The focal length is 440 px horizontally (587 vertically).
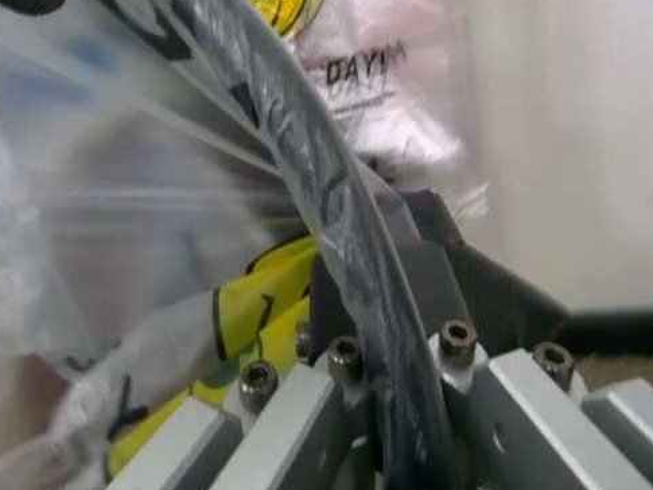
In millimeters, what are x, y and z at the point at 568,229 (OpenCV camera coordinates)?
(240, -12, 435)

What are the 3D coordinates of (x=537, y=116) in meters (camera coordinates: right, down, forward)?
(0.191, -0.087, 0.395)

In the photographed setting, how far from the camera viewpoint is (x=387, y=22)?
1.115 feet

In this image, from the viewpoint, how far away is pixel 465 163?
36.0 centimetres

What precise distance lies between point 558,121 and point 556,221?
80 mm

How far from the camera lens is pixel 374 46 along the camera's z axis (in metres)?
0.35

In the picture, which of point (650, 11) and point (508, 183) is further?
point (508, 183)

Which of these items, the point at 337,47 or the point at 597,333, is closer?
the point at 337,47

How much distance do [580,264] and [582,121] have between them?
0.12 m

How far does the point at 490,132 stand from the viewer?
16.26 inches

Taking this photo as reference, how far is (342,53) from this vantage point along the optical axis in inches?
14.03

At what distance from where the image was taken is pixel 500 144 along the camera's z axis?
1.362ft

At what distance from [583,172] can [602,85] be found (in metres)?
0.06

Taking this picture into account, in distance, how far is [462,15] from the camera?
323 millimetres

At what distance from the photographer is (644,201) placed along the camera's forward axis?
1.332ft

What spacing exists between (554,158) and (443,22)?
16.1 cm

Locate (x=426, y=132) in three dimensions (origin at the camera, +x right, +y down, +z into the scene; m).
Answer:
(0.082, -0.069, 0.360)

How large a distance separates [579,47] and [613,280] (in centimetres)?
19.1

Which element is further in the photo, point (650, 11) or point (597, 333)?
point (597, 333)

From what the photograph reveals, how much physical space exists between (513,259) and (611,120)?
0.14 m

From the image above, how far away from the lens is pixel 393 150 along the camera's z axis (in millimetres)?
370
